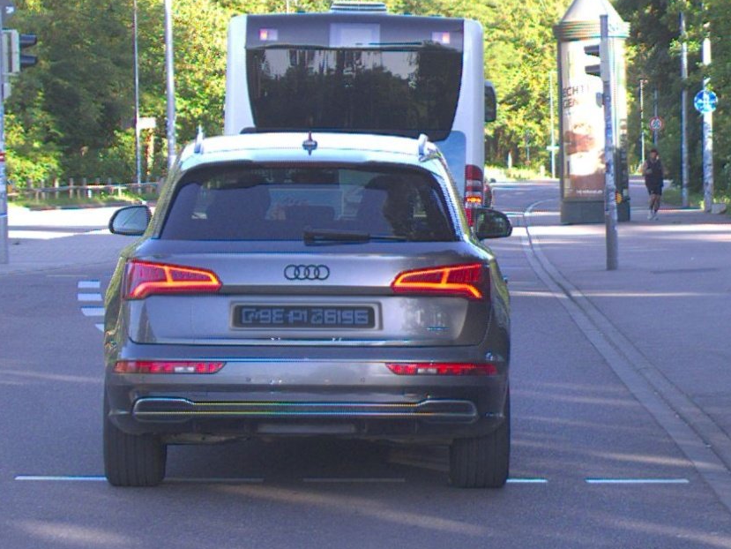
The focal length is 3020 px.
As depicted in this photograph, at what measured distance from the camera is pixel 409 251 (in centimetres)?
1289

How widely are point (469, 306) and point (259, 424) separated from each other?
1.04 meters

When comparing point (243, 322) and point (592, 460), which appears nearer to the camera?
point (243, 322)

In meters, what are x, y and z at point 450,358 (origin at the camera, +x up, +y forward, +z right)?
(-0.36, 12.92, 0.36)

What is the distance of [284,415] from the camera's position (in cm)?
1284

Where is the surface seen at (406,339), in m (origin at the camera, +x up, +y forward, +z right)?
(-0.28, 12.95, 0.18)

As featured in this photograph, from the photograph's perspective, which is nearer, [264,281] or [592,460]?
[264,281]

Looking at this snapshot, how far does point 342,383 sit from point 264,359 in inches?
13.7

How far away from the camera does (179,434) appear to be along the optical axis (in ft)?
42.5

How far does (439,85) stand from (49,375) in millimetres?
8633

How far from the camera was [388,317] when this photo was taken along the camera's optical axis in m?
12.9

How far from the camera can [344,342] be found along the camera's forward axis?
12937 mm

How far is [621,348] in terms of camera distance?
23.9 m

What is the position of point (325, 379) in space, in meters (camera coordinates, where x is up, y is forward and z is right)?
(-0.44, 12.87, -0.17)

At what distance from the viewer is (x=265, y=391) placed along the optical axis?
1283 centimetres

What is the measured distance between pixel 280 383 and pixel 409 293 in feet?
2.21

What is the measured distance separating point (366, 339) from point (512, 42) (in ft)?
52.6

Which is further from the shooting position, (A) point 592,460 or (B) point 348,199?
(A) point 592,460

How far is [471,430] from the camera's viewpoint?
1289 centimetres

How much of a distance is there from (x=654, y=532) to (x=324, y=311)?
1688 millimetres

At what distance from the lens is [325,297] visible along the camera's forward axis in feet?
42.4
